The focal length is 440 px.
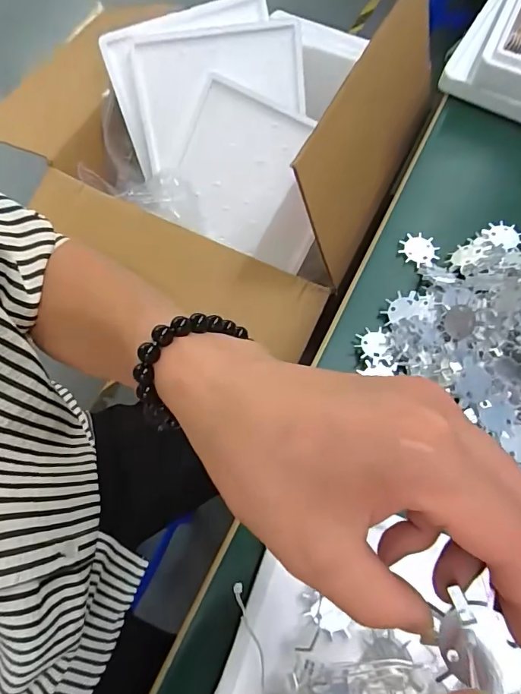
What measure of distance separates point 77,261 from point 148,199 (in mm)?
380

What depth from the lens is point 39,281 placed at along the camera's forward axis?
28.1 cm

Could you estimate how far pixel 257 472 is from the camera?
147mm

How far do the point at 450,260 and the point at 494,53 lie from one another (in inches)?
10.26

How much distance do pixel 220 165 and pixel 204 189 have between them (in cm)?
4.4

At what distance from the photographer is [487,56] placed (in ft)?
1.599

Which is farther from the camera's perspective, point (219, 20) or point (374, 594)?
point (219, 20)

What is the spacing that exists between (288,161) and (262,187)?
5.4cm

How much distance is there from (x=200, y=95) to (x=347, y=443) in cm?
69.7

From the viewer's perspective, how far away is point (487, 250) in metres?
0.417

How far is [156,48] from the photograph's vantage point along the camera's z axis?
65.2 centimetres

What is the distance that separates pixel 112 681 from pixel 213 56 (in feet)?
2.640

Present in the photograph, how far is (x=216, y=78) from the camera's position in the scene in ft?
2.172

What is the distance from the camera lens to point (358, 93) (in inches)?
22.94

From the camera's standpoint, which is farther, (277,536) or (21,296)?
(21,296)

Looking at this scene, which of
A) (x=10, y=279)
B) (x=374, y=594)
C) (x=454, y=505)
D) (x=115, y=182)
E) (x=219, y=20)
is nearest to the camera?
(x=454, y=505)

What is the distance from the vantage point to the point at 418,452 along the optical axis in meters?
0.131

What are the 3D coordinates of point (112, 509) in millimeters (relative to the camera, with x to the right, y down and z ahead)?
(-165, 181, 485)

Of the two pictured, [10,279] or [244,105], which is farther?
[244,105]

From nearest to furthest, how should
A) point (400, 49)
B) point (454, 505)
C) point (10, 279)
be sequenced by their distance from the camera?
point (454, 505) < point (10, 279) < point (400, 49)

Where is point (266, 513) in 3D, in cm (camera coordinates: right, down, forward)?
(0.2, 5.6, 14.8)

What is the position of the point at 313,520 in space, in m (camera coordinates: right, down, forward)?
(0.017, 0.056, 0.141)

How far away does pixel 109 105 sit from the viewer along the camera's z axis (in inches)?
27.31
